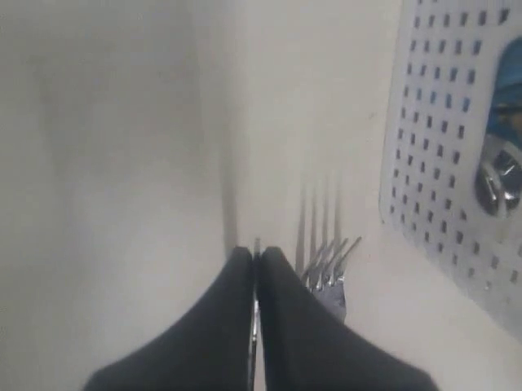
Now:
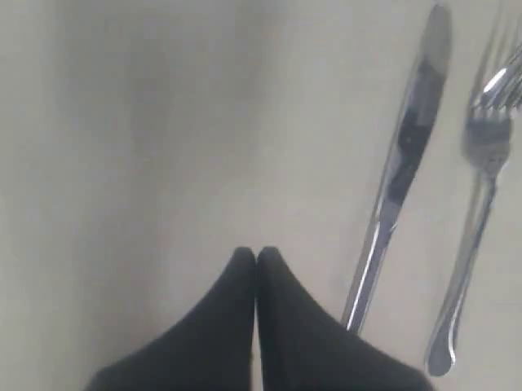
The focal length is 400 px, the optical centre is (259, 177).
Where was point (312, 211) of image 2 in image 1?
out of view
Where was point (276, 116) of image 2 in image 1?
[96, 355]
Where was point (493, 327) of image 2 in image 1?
out of view
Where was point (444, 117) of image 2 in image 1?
hidden
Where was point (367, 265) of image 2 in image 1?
out of view
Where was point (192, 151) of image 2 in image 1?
out of view
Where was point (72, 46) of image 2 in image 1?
out of view
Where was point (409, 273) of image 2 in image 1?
out of view
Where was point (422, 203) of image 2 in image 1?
hidden
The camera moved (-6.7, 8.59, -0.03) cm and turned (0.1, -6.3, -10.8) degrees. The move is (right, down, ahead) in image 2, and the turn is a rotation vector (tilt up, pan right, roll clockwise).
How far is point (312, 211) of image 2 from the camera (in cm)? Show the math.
In image 1: out of view, so can't triangulate
Estimated depth ≈ 19.0 cm
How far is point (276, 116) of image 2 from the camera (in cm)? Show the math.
In image 1: (96, 355)
Lens distortion: small
Corrected for the turn = (96, 355) rotated by (-0.1, 6.3, 10.8) degrees = (116, 320)
Parallax in y = 320 - 116 = 204 px
Pixels from centre = 320 - 177 = 143 px
Depth = (focal length × move down - pixels from centre × move ahead) / parallax = (400 × 8.59 - 143 × (-0.03)) / 204 = (3436 - (-4.29)) / 204 = 3440.29 / 204 = 16.9 cm
